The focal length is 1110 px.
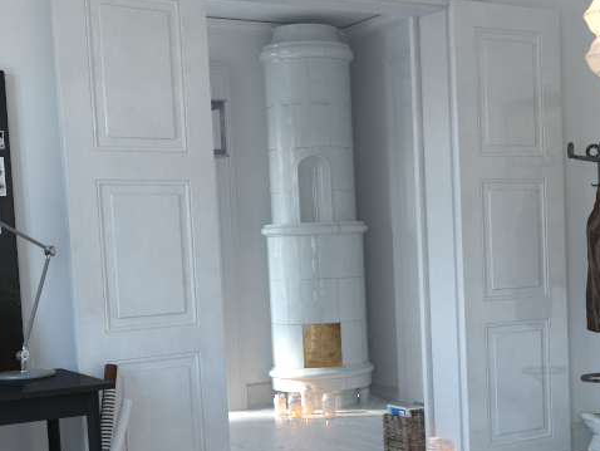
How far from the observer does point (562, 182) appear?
5.73 m

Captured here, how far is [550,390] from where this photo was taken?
18.6 feet

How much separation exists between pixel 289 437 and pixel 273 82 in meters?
2.62

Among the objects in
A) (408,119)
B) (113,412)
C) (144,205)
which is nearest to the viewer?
(113,412)

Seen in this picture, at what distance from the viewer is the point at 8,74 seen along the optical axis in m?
4.56

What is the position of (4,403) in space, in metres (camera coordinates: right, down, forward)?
(-0.97, 0.59, 3.77)

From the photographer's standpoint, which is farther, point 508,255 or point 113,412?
point 508,255

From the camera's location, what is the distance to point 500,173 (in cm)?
555

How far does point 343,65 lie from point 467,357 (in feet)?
10.8

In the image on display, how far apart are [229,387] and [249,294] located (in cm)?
70

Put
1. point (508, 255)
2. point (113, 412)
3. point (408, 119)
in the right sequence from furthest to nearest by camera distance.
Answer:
1. point (408, 119)
2. point (508, 255)
3. point (113, 412)

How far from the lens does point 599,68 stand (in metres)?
2.63

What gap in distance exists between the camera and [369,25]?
8335mm

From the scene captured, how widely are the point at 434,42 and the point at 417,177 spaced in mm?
682

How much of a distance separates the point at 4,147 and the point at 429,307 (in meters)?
2.31

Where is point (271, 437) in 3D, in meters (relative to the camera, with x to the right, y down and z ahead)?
(-0.18, 1.32, 6.94)

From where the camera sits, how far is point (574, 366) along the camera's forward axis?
5849mm

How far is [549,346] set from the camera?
5.67 m

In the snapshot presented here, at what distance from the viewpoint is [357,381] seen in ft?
26.2

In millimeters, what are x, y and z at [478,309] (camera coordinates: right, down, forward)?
(884, 413, 5460)

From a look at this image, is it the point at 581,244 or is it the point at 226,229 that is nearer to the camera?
the point at 581,244

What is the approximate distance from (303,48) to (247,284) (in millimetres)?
1748

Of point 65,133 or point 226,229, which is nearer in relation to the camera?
point 65,133
